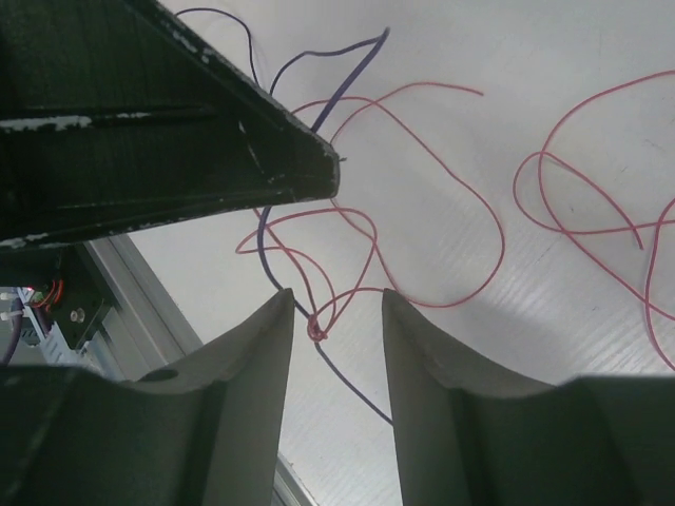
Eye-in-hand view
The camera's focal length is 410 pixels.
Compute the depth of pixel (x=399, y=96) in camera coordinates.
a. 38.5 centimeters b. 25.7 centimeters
b. 25.7 centimeters
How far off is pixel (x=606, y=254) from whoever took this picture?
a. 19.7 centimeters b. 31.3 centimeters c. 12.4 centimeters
a. 19.7 centimeters
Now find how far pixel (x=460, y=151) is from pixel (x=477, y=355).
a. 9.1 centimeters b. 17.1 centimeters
b. 17.1 centimeters
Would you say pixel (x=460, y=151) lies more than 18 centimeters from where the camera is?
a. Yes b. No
a. Yes
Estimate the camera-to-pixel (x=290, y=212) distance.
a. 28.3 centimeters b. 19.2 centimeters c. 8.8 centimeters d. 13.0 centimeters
a. 28.3 centimeters
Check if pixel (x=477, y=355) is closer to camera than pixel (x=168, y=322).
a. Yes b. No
a. Yes
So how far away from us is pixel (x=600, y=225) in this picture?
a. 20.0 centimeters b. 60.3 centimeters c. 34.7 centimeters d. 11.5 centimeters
a. 20.0 centimeters
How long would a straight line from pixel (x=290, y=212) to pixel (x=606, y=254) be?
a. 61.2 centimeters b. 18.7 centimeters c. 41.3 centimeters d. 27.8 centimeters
b. 18.7 centimeters
